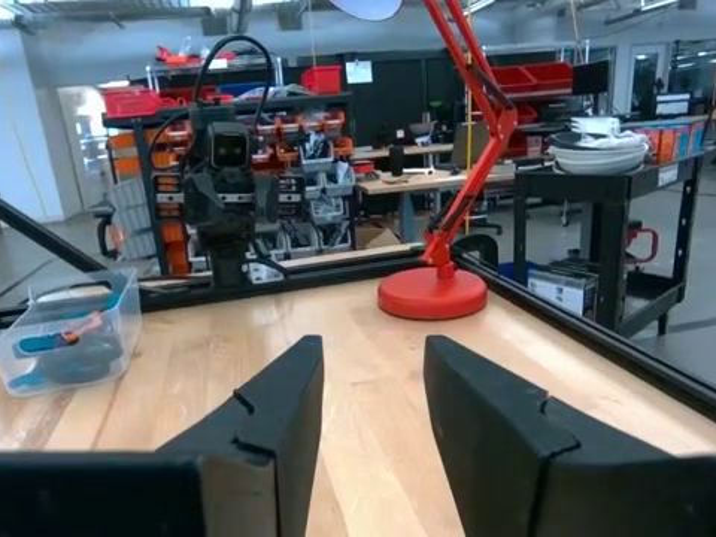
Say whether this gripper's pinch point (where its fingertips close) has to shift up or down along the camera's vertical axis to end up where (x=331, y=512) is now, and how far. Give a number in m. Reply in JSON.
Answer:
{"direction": "down", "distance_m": 0.143}

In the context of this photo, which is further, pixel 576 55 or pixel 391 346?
pixel 576 55

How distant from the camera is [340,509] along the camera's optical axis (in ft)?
1.053

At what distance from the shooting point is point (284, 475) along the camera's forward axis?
0.062 metres

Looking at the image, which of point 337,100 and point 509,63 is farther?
point 509,63

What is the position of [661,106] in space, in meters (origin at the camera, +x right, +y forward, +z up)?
(3.119, 5.179, 1.670)

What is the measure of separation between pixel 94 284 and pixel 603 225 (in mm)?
1729

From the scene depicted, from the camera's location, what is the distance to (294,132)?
2249 millimetres

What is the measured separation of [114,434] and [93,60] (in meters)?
5.450

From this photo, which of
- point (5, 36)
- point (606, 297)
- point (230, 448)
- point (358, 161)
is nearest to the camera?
point (230, 448)

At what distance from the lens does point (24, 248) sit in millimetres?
4352

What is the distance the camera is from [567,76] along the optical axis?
15.534ft

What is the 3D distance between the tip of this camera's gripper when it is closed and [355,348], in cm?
45.0

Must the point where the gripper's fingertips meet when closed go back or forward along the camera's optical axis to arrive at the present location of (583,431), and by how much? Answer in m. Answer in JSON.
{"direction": "back", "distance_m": 0.045}

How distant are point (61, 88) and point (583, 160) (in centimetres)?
504.2

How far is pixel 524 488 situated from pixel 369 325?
21.62 inches

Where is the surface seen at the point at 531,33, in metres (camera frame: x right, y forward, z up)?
(1.833, 5.249, 2.496)

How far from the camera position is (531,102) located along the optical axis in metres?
4.830

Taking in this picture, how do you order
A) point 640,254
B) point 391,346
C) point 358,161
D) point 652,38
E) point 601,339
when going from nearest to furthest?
point 601,339, point 391,346, point 358,161, point 640,254, point 652,38

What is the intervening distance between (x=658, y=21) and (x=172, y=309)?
6142 mm

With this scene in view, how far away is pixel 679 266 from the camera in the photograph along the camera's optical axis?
230.1cm

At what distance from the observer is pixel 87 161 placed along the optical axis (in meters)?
4.920

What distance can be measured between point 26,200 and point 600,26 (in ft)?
20.512

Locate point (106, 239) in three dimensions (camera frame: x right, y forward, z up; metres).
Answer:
(-2.287, 4.221, 0.263)

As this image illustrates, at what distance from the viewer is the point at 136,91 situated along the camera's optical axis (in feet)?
7.734

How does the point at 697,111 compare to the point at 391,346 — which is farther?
the point at 697,111

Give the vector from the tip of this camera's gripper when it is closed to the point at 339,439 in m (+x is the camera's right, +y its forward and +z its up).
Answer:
(-0.019, 0.286, -0.121)
